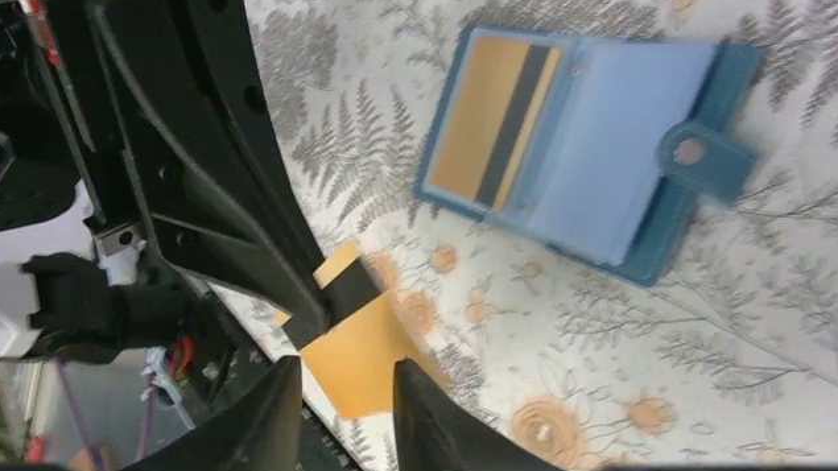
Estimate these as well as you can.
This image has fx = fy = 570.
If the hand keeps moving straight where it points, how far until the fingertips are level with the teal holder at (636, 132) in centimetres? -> 13.0cm.
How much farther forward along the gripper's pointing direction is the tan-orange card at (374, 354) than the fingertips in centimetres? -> 2.3cm.
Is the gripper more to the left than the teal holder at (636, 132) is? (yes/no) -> Yes.
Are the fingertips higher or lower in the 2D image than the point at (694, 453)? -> Higher.
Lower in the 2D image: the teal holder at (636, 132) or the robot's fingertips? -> The robot's fingertips.
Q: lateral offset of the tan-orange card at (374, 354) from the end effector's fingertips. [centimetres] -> 0.9cm right.
